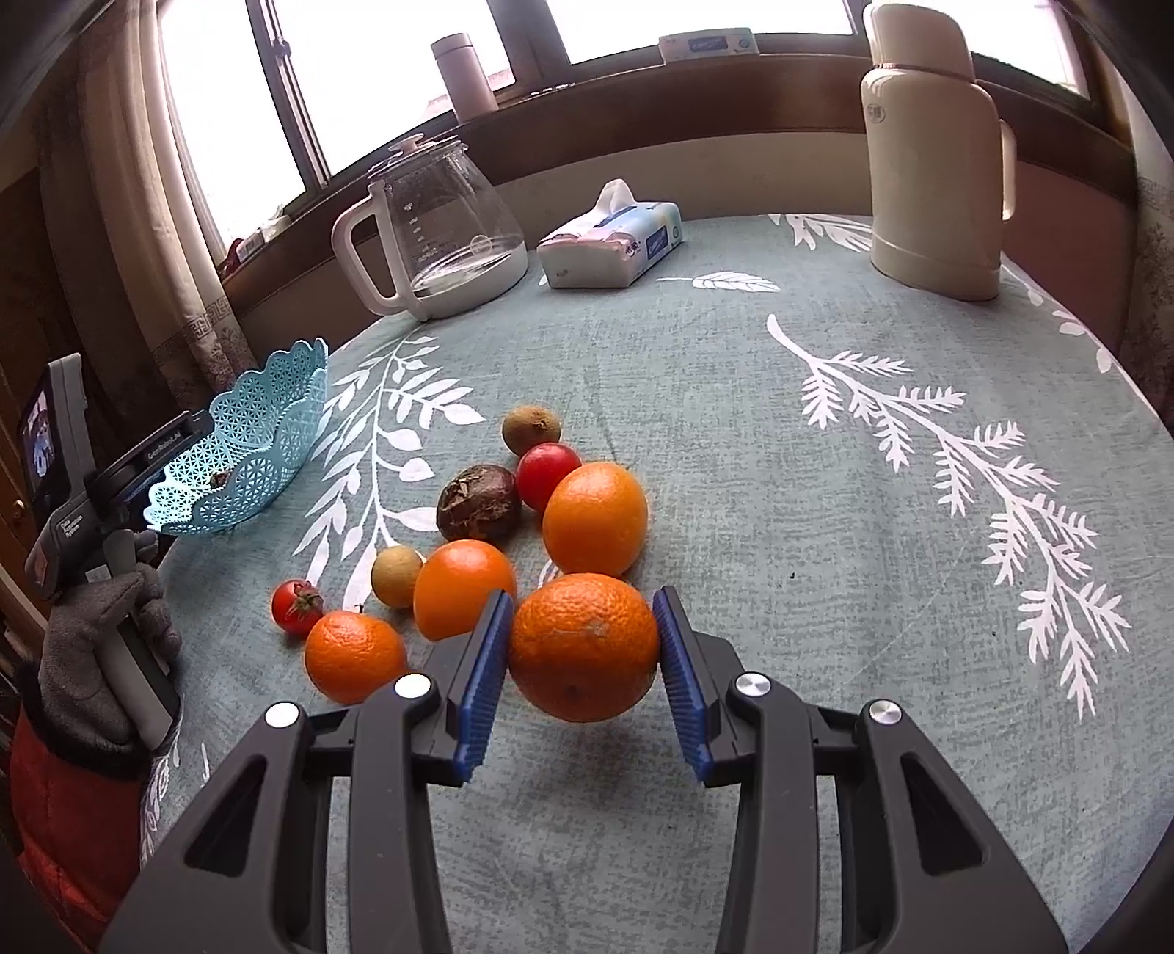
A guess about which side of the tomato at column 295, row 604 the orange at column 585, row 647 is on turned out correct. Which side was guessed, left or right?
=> right
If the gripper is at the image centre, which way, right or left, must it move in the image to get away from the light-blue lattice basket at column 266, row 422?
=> right
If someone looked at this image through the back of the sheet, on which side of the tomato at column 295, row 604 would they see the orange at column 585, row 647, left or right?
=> left
